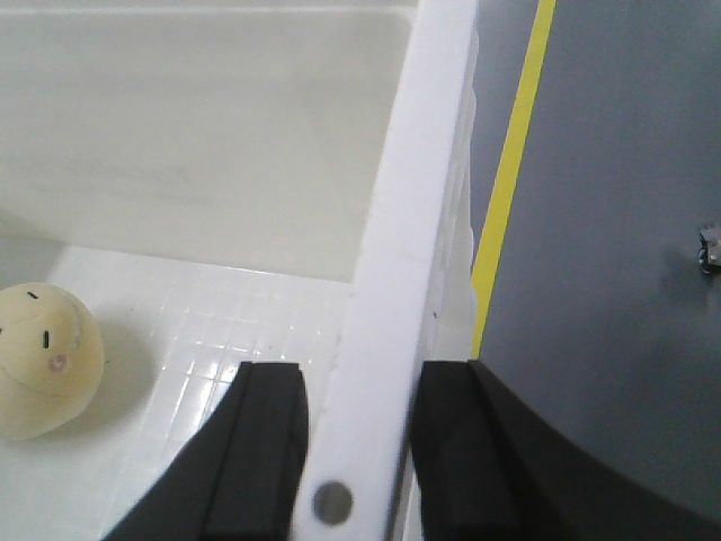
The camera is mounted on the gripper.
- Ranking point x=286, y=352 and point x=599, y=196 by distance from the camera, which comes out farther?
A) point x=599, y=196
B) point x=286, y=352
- A
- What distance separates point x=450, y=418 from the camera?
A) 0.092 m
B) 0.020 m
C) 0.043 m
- A
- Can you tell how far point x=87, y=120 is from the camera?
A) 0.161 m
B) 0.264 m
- B
